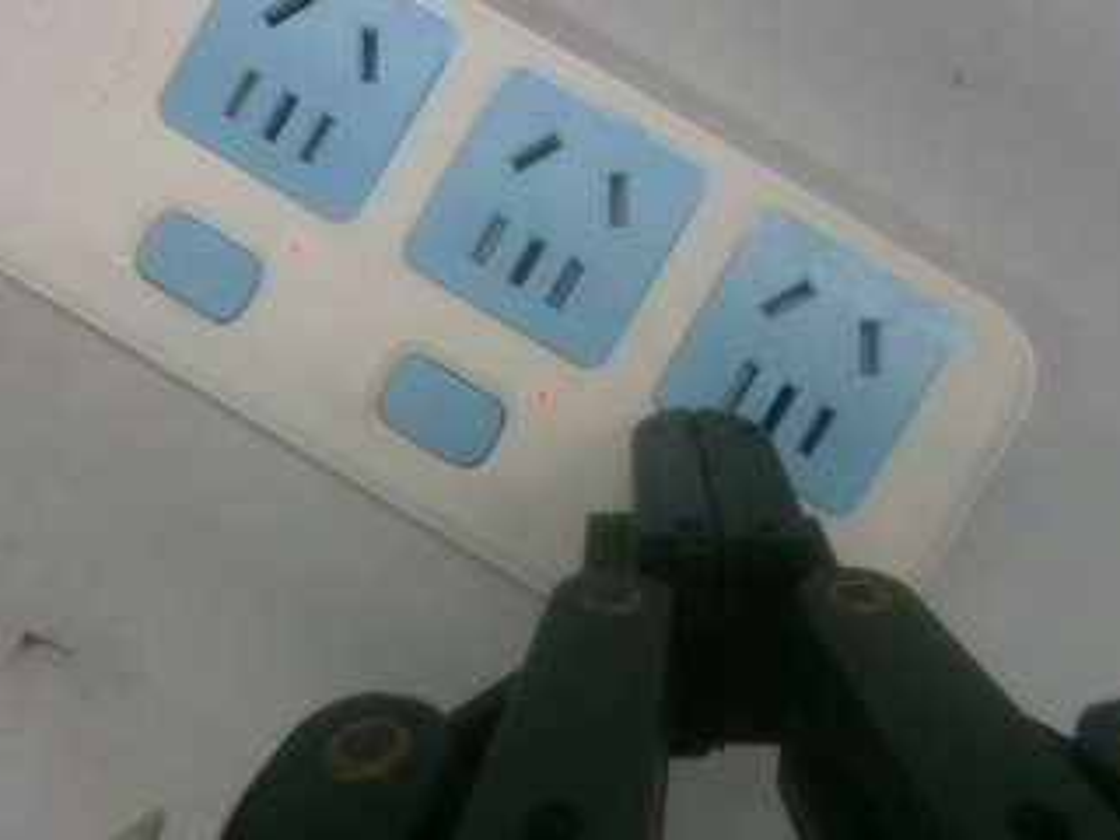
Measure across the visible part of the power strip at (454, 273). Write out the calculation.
Real size ≈ 7.0 cm
Edges: (338, 472), (580, 61)
Size in the image = sqrt((580 - 338)^2 + (472 - 61)^2) = 477 px
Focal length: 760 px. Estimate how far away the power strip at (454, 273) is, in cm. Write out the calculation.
Depth = focal length * real size / size in the image = 760 * 7.0 / 477 = 11.2 cm
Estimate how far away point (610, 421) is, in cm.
11.1
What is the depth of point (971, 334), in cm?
11.1
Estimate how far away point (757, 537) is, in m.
0.07
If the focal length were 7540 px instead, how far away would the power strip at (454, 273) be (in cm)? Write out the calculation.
Depth = focal length * real size / size in the image = 7540 * 7.0 / 477 = 110.6 cm
